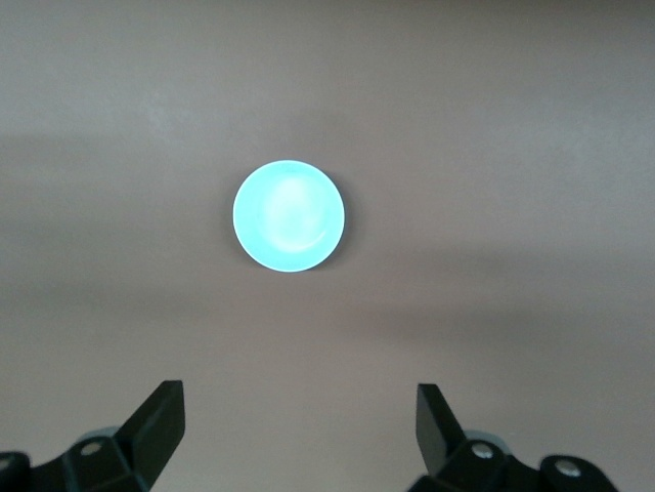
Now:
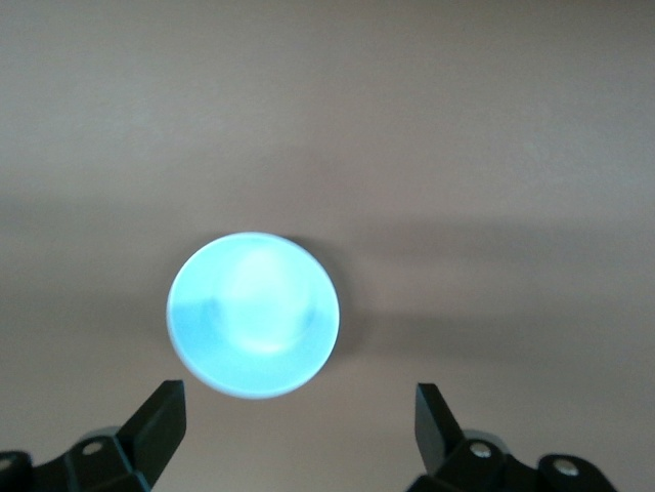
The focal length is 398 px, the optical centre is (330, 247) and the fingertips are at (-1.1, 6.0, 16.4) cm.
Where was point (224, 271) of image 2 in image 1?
[265, 193]
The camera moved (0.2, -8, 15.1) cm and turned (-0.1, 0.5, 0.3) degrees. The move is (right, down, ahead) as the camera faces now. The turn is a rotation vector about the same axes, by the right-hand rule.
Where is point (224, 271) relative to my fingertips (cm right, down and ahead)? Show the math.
Same point in image 1: (265, 193)
Lens distortion: small
Without the rotation = (265, 193) rotated by (0.1, -0.5, -0.3) degrees = (261, 193)
Disparity in y = 193 - 271 = -78 px
Pixels from centre = 193 - 247 = -54 px
Depth = (focal length * move down - pixels from centre * move ahead) / disparity = (398 * (-8) - (-54) * 15.1) / (-78) = (-3184 - (-815.4)) / (-78) = -2368.6 / (-78) = 30.4 cm
Right of the camera = (x - centre x) * depth / focal length = (224 - 330) * 30.4 / 398 = -8.1 cm
Down from the camera = (y - centre y) * depth / focal length = (271 - 247) * 30.4 / 398 = 1.8 cm
From the fingertips = (right, down, depth) - fingertips = (-8.1, 1.8, 30.4) - (-1.1, 6.0, 16.4) = (-7.0, -4.2, 14.0) cm
Would the fingertips close on that exact spot? no
